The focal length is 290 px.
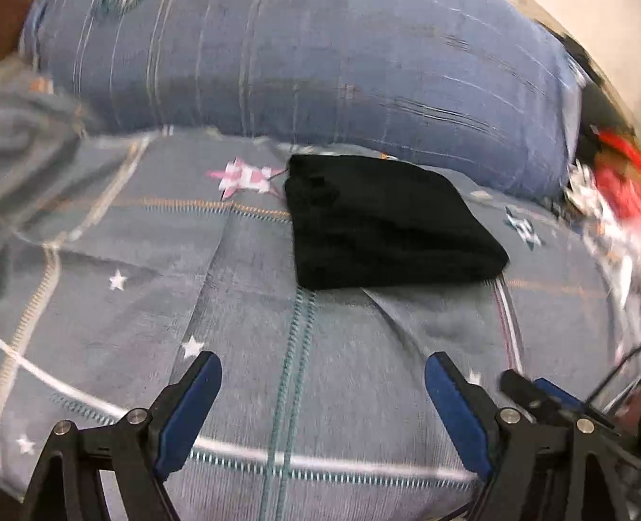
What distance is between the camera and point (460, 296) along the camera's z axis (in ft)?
0.879

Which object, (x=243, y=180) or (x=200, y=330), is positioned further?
(x=243, y=180)

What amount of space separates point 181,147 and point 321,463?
411mm

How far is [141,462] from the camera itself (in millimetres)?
48

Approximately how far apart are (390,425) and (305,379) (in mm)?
70

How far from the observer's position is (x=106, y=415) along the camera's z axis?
0.443 ft

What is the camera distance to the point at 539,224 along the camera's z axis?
46.2cm

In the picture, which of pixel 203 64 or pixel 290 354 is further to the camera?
pixel 203 64

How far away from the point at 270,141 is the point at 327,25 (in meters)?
0.228

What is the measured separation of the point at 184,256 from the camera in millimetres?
232

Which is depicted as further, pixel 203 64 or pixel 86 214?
pixel 203 64

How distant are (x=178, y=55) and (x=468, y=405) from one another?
0.539 metres

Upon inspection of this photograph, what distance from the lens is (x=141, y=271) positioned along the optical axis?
21.1 cm

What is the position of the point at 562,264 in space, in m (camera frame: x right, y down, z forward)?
(0.417, 0.000, 0.381)

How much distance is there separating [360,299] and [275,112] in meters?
0.356

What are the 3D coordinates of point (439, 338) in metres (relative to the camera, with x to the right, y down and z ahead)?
(0.102, 0.066, 0.230)

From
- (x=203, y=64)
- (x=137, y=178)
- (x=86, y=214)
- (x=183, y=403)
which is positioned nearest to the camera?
(x=183, y=403)

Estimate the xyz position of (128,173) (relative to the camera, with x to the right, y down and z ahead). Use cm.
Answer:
(-24.8, -11.6, 31.0)

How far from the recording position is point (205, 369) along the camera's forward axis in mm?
94

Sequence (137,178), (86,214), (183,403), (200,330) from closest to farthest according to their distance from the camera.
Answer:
1. (183,403)
2. (200,330)
3. (86,214)
4. (137,178)

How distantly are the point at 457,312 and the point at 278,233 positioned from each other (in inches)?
7.35

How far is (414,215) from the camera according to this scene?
0.802 ft

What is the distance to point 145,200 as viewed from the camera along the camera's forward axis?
0.905ft
